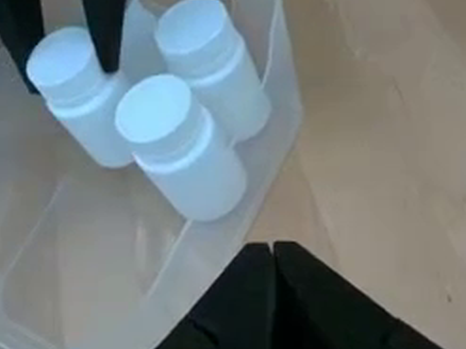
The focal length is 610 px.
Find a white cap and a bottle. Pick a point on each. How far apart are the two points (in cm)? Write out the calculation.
White cap: pixel (199, 38), depth ≈ 27.6 cm
Bottle: pixel (185, 157), depth ≈ 26.5 cm
Offset across the image ≈ 5.4 cm
Depth offset = 27.6 − 26.5 = 1.1 cm
Distance = √(offset across the image² + depth offset²) = √(5.4² + 1.1²) = 5.5 cm
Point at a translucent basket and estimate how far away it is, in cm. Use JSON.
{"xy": [31, 244], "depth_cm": 34.3}
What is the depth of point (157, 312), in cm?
28.9
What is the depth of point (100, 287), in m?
0.31
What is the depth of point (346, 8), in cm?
35.0
